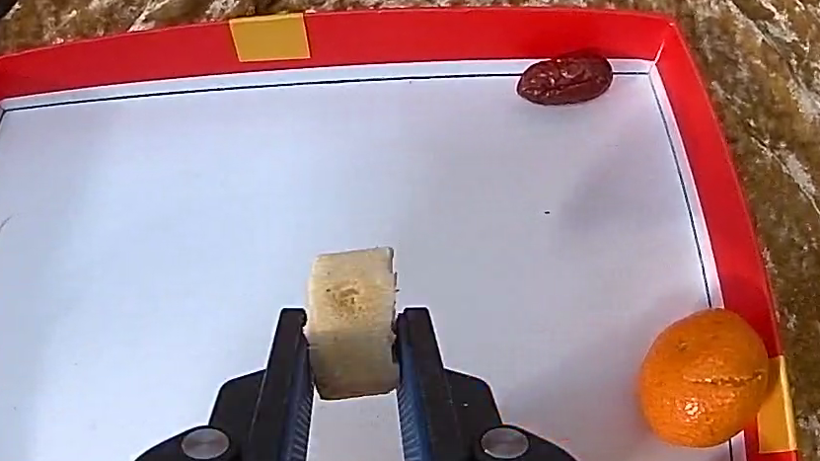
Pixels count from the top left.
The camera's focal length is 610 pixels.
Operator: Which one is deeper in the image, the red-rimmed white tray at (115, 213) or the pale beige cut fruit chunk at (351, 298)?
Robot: The red-rimmed white tray
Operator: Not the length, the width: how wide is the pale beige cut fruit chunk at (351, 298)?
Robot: 0.6 inches
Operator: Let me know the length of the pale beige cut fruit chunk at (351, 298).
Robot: 1.1 inches
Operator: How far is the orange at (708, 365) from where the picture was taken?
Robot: 4.7 inches
